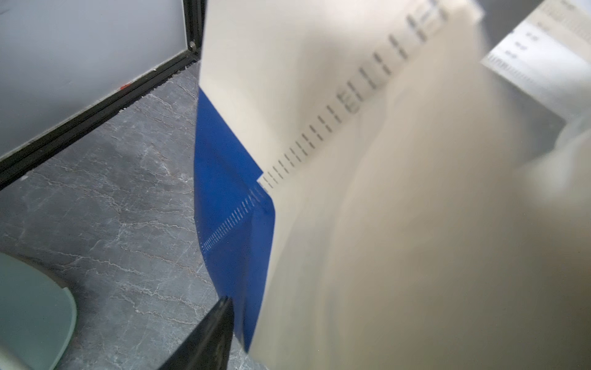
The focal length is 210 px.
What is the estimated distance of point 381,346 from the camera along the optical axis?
2.63 inches

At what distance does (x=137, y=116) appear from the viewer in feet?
0.934

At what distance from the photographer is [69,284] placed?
7.75 inches

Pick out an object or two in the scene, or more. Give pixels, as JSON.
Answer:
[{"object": "bag", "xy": [233, 224]}]

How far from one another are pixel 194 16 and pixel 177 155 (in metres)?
0.262

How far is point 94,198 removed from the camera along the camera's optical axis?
0.231 m

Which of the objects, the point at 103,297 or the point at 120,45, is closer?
the point at 103,297

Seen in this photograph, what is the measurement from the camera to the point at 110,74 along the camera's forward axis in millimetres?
313

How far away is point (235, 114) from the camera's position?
71 millimetres

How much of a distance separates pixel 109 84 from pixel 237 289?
387mm

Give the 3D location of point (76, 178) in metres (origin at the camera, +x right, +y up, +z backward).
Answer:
(-0.245, 0.009, -0.232)

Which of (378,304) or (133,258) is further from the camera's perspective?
(133,258)

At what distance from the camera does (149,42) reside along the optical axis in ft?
1.116

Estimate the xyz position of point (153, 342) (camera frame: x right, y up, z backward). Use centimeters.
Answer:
(-13.7, -14.1, -20.1)

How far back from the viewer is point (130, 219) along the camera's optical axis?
0.769ft

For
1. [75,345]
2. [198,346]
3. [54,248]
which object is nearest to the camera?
[198,346]

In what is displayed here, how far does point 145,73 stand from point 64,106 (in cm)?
12.8

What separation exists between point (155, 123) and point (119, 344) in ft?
0.797
